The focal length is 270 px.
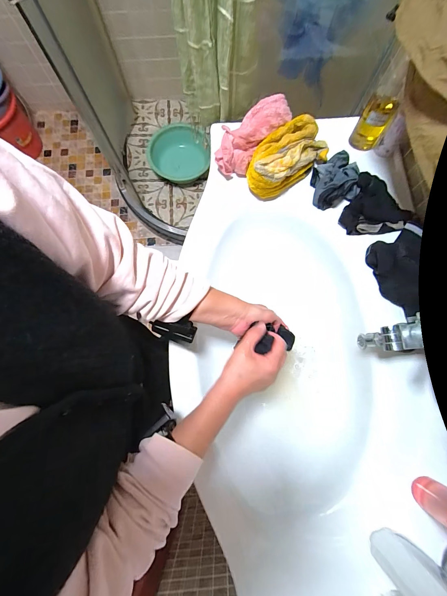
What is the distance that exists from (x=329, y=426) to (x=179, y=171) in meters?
1.459

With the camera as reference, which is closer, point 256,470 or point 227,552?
point 227,552

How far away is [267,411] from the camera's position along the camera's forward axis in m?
0.594

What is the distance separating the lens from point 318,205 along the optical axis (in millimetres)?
595

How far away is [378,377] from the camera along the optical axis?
0.575 m

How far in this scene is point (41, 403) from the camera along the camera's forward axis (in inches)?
8.40

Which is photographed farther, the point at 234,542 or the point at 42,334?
the point at 234,542

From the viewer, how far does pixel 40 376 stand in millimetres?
205

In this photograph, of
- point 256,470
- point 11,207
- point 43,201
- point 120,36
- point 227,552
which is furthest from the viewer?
point 120,36

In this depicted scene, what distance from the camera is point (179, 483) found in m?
0.324

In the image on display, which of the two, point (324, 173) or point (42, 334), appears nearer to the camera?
point (42, 334)

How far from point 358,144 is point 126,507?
78.7 cm

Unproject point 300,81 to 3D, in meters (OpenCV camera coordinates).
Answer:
(0.188, -0.532, 0.674)

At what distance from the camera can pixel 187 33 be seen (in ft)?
1.612

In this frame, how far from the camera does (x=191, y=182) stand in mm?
1594

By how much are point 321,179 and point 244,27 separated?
296 millimetres

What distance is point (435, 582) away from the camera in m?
0.345

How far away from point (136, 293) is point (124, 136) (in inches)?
67.11

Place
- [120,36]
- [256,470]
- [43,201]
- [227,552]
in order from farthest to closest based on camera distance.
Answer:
1. [120,36]
2. [256,470]
3. [227,552]
4. [43,201]

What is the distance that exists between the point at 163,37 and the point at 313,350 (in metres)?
1.739

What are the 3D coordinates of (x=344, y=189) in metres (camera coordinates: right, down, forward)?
(0.251, -0.225, 0.568)

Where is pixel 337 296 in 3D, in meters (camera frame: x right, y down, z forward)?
(0.258, -0.004, 0.622)

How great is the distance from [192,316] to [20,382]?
0.825ft
